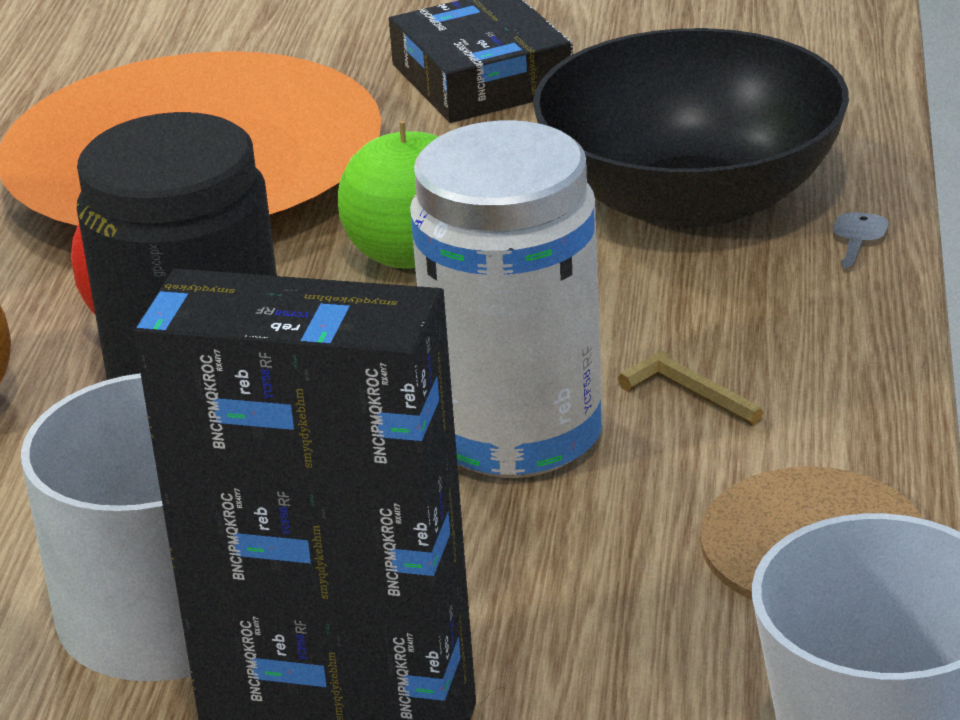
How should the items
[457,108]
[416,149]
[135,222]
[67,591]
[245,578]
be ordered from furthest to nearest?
1. [457,108]
2. [416,149]
3. [135,222]
4. [67,591]
5. [245,578]

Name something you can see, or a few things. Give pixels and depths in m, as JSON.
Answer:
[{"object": "bowl", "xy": [695, 121], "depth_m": 1.154}]

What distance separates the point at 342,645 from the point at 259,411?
9.5 cm

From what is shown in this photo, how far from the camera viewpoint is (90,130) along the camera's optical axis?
119.3 cm

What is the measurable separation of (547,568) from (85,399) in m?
0.186

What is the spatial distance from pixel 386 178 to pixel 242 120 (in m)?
0.189

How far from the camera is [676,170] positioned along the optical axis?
103.2 centimetres

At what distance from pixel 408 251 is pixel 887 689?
1.328ft

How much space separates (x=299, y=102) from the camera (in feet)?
3.941

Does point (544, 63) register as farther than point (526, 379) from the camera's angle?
Yes

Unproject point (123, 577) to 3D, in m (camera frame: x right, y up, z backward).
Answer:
(-0.126, -0.077, -0.815)

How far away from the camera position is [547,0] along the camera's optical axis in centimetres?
131.5

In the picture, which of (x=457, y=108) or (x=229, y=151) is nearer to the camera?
(x=229, y=151)

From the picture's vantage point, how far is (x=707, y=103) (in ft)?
3.788

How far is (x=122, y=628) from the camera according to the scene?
829 mm

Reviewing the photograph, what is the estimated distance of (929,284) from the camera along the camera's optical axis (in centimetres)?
103.7

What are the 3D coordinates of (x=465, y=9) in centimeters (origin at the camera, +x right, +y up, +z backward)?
(-0.8, 18.9, -124.1)

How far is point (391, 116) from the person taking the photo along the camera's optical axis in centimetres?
120.6
